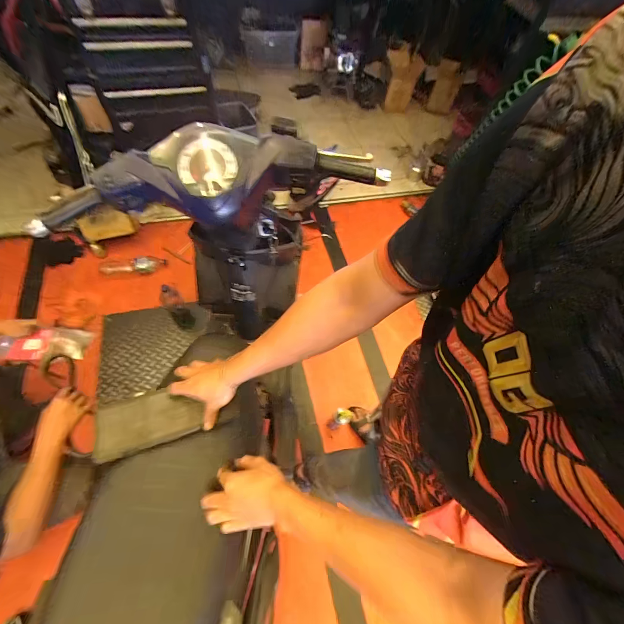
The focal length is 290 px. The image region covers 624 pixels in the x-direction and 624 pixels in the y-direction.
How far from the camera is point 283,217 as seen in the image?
70.8 centimetres

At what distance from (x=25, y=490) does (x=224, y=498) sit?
68.6 cm

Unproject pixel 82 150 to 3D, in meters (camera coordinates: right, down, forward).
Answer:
(-1.275, -0.897, 1.635)

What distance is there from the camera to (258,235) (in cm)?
77.6

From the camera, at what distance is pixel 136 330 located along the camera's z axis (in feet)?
4.993

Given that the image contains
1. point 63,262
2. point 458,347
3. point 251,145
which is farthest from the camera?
point 63,262

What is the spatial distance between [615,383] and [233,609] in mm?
596

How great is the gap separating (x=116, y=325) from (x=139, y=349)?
0.216 meters

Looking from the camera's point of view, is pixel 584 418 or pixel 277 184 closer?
pixel 584 418

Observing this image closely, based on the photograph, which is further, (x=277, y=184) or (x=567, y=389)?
(x=277, y=184)

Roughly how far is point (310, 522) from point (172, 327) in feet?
4.481

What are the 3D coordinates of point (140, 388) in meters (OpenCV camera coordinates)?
(-0.794, 0.354, 1.362)

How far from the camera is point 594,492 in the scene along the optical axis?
17.3cm

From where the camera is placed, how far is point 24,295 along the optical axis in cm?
165.9

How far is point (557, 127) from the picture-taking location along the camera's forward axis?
0.177 m

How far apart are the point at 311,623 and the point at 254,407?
2.614 feet

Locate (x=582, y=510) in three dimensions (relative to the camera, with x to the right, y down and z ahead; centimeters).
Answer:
(16.5, 12.1, 18.0)

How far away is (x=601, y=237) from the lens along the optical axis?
0.545 feet

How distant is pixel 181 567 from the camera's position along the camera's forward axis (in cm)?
78.9

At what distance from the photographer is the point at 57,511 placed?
793mm

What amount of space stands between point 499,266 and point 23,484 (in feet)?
3.646

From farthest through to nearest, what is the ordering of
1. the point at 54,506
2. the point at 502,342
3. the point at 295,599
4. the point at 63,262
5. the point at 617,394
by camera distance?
the point at 63,262
the point at 295,599
the point at 54,506
the point at 502,342
the point at 617,394

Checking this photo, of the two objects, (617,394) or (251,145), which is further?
(251,145)
